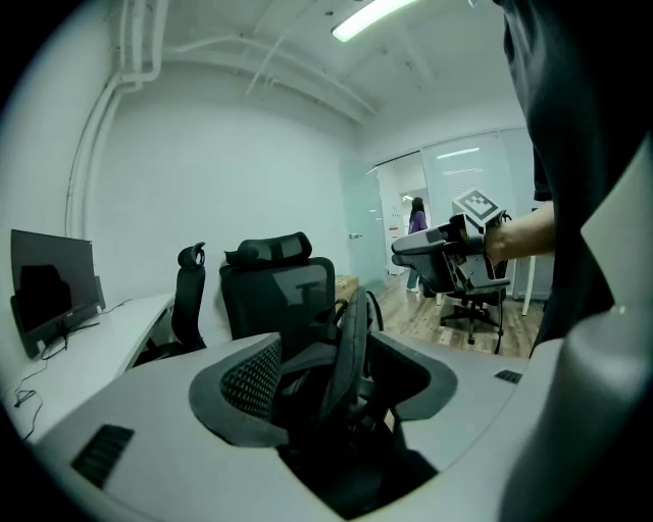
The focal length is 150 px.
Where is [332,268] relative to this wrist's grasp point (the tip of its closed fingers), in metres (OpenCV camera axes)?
(0.022, -0.001, 0.648)

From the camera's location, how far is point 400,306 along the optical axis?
1971mm

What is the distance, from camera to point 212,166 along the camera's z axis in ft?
4.041

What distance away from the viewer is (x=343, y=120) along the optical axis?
2500 mm

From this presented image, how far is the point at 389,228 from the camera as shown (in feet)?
10.354

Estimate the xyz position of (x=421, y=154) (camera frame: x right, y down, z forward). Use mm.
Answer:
(1617, -1754, 2065)

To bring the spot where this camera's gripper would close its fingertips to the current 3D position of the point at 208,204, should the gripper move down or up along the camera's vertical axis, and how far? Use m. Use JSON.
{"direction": "up", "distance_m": 0.578}

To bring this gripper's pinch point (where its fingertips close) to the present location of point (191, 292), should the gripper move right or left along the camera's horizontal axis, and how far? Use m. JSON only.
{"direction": "left", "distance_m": 0.805}

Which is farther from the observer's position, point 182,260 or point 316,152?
point 316,152

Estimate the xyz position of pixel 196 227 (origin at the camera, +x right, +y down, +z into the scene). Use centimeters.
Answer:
(-121.2, -28.3, 118.1)

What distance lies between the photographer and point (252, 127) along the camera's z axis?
1467 mm

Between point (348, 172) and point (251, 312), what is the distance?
269.6 cm

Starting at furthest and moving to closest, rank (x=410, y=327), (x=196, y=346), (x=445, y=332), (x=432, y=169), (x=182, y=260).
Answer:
1. (x=432, y=169)
2. (x=410, y=327)
3. (x=445, y=332)
4. (x=182, y=260)
5. (x=196, y=346)

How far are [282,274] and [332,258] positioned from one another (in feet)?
5.354

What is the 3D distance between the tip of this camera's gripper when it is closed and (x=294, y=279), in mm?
624

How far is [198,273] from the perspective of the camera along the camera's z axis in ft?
2.454

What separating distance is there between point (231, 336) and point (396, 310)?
2.026 metres

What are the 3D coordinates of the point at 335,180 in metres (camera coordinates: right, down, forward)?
(0.147, -1.248, 2.333)

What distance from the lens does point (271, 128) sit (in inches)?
64.24

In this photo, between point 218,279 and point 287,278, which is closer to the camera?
point 287,278

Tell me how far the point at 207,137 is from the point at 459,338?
10.538 feet

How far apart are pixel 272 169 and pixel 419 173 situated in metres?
2.895

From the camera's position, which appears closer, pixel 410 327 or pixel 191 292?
pixel 191 292

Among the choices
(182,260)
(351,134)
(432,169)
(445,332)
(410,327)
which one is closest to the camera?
(182,260)

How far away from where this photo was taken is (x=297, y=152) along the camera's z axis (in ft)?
6.221

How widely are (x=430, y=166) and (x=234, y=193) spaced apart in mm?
2857

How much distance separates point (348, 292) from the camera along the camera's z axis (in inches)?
80.13
